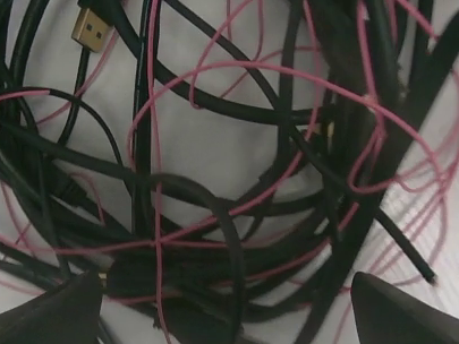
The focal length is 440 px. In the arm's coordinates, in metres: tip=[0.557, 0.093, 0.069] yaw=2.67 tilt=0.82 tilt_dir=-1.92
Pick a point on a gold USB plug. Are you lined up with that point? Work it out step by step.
Gold USB plug: at (91, 28)
Going straight down, the gripper lands at: (238, 266)
Offset right in the picture ~ -0.067 m
Offset up in the picture ~ 0.106 m
Picture right, in the arm's axes = (cos(yaw), sin(yaw)) = (cos(2.67), sin(2.67)) = (-0.891, 0.454)
Picture up, in the arm's axes = (-sin(yaw), cos(yaw)) = (-0.454, -0.891)
Move = offset right * picture right + offset up * picture up = -0.067 * (-0.891, 0.454) + 0.106 * (-0.454, -0.891) = (0.012, -0.125) m
Goal = tip + move = (0.557, 0.093) + (0.012, -0.125) = (0.569, -0.032) m
Length of the move = sqrt(0.012**2 + (-0.125)**2) = 0.126 m
Lined up (within 0.02 m)? 0.126 >= 0.02, so no
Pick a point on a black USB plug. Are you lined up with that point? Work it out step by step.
Black USB plug: at (204, 334)
Going straight down, the gripper lands at: (238, 266)
Offset right in the picture ~ -0.016 m
Offset up in the picture ~ -0.032 m
Picture right, in the arm's axes = (cos(yaw), sin(yaw)) = (cos(2.67), sin(2.67)) = (-0.891, 0.454)
Picture up, in the arm's axes = (-sin(yaw), cos(yaw)) = (-0.454, -0.891)
Move = offset right * picture right + offset up * picture up = -0.016 * (-0.891, 0.454) + (-0.032) * (-0.454, -0.891) = (0.029, 0.021) m
Goal = tip + move = (0.557, 0.093) + (0.029, 0.021) = (0.586, 0.114) m
Length of the move = sqrt(0.029**2 + 0.021**2) = 0.036 m
Lined up (within 0.02 m)? 0.036 >= 0.02, so no
